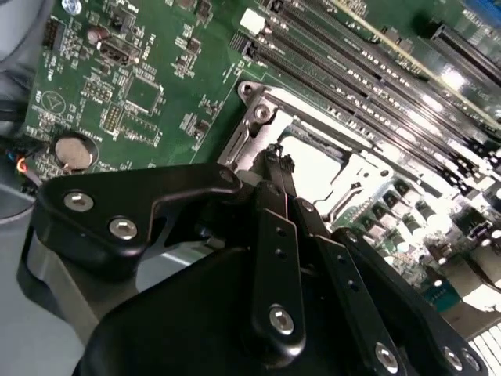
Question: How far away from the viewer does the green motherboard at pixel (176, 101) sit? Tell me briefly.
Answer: It's 16.1 centimeters away.

